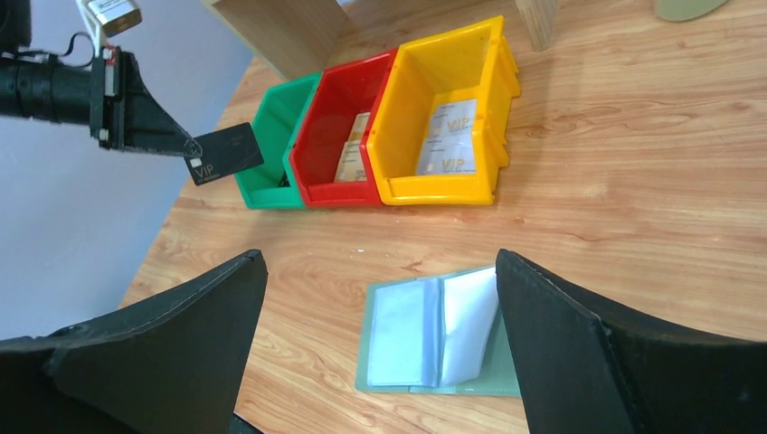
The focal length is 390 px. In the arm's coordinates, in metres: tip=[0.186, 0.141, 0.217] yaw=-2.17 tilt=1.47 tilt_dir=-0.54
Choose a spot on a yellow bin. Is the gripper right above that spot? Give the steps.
Yellow bin: at (454, 67)
Spot straight below the gripper: (520, 364)
Error right in the picture ≈ 0.001 m
Error up in the picture ≈ 0.309 m
Picture right, in the arm's axes = (cos(yaw), sin(yaw)) = (cos(-2.17), sin(-2.17)) = (-0.564, -0.826)
Picture up, in the arm's axes = (-sin(yaw), cos(yaw)) = (0.826, -0.564)
Move = error right × picture right + error up × picture up = 0.001 × (-0.564, -0.826) + 0.309 × (0.826, -0.564) = (0.255, -0.175) m
Target = tip + move = (0.186, 0.141) + (0.255, -0.175) = (0.441, -0.034) m
Length of the move = √(0.255² + (-0.175)²) = 0.309 m
Lined up (within 0.02 m)? 0.309 ≥ 0.02, so no
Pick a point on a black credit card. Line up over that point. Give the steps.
Black credit card: at (232, 155)
Spot straight below the gripper: (520, 364)
Error right in the picture ≈ -0.254 m
Error up in the picture ≈ 0.242 m
Picture right, in the arm's axes = (cos(yaw), sin(yaw)) = (cos(-2.17), sin(-2.17)) = (-0.564, -0.826)
Picture up, in the arm's axes = (-sin(yaw), cos(yaw)) = (0.826, -0.564)
Move = error right × picture right + error up × picture up = -0.254 × (-0.564, -0.826) + 0.242 × (0.826, -0.564) = (0.343, 0.073) m
Target = tip + move = (0.186, 0.141) + (0.343, 0.073) = (0.529, 0.214) m
Length of the move = √(0.343² + 0.073²) = 0.351 m
Lined up before the move (within 0.02 m)? 0.351 ≥ 0.02, so no
